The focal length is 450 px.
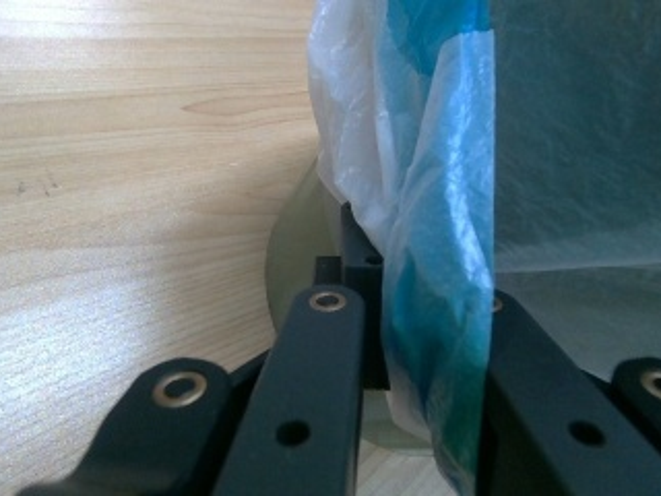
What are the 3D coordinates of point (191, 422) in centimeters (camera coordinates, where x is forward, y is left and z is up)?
(5.6, 1.7, -2.2)

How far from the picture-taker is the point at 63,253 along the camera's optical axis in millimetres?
175

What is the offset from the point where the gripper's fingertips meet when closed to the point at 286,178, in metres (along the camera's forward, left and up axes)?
(0.137, 0.034, 0.033)

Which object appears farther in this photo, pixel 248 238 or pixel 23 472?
pixel 248 238

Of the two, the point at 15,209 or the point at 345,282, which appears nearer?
the point at 345,282

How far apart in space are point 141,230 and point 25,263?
0.042 meters

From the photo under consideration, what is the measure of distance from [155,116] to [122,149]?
27mm

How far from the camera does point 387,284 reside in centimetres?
8.5

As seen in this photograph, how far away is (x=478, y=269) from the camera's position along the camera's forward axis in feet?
0.224

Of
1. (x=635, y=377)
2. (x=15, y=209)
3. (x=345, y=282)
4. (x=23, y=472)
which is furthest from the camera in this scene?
(x=15, y=209)

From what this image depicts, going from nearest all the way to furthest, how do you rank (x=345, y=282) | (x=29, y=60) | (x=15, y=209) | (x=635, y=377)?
(x=635, y=377)
(x=345, y=282)
(x=15, y=209)
(x=29, y=60)

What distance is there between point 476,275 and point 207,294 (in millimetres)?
148

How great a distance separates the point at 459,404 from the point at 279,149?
205 millimetres

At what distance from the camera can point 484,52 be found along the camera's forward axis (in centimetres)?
7.2

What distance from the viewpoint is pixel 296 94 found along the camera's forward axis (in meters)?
0.278

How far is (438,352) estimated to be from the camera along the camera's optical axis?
2.82 inches

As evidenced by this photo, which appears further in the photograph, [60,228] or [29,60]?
[29,60]

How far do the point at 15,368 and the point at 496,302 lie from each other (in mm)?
155

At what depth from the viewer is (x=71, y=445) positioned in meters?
0.150

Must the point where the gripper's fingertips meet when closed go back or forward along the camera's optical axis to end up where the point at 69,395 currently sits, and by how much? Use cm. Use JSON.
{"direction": "forward", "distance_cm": 4.9}

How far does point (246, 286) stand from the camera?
20.5cm

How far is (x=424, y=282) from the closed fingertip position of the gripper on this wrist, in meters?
0.035

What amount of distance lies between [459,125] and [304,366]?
45 mm

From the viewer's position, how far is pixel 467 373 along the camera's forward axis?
0.217 feet

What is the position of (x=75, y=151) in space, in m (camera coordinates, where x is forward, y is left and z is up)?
(0.194, 0.108, 0.041)

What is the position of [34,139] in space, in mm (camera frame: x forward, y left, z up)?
(189, 121, 44)

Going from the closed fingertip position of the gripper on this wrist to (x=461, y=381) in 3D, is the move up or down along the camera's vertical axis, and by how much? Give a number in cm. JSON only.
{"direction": "down", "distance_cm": 2.5}
